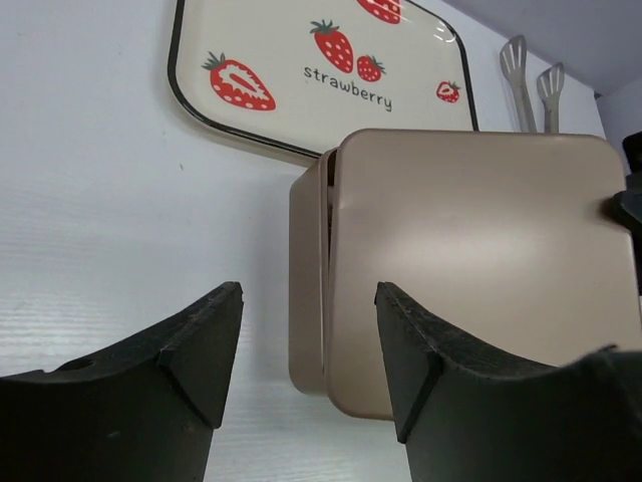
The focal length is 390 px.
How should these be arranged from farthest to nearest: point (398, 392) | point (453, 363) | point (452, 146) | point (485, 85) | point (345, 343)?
1. point (485, 85)
2. point (452, 146)
3. point (345, 343)
4. point (398, 392)
5. point (453, 363)

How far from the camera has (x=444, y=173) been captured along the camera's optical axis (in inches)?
9.34

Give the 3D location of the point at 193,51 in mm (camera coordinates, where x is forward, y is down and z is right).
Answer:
(324, -162, -109)

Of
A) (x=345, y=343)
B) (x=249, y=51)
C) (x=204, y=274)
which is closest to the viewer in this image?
(x=345, y=343)

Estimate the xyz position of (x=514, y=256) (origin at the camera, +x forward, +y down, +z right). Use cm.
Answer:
(22.7, 0.6, 11.1)

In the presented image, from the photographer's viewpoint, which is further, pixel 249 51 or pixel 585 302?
pixel 249 51

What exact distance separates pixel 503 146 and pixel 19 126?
30.5 cm

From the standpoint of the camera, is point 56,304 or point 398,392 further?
point 56,304

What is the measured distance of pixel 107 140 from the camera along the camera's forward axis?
0.892 ft

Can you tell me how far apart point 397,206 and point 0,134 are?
0.816ft

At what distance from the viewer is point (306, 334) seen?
252 millimetres

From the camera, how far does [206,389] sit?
0.103 m

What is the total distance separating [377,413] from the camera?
0.694ft

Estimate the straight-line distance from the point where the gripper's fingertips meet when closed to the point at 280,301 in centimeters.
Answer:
15.7

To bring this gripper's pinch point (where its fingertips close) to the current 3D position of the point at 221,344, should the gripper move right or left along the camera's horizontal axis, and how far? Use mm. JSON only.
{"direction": "left", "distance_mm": 25}

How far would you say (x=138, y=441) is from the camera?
67 millimetres

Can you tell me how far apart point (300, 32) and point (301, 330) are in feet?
0.990

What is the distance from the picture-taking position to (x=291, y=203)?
31.6cm

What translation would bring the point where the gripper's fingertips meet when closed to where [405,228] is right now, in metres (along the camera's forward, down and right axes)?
(0.081, -0.027, 0.054)

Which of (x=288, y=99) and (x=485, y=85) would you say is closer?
(x=288, y=99)

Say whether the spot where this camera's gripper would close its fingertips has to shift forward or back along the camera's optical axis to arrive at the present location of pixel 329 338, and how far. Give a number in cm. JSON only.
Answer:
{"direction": "forward", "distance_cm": 7.0}

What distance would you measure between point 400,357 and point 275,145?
0.811ft

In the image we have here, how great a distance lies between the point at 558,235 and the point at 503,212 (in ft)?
0.116

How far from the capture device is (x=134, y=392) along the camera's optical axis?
0.212 ft

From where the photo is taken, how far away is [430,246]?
228 mm

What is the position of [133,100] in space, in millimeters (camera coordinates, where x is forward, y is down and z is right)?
(289, -108, -141)

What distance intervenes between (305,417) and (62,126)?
10.32 inches
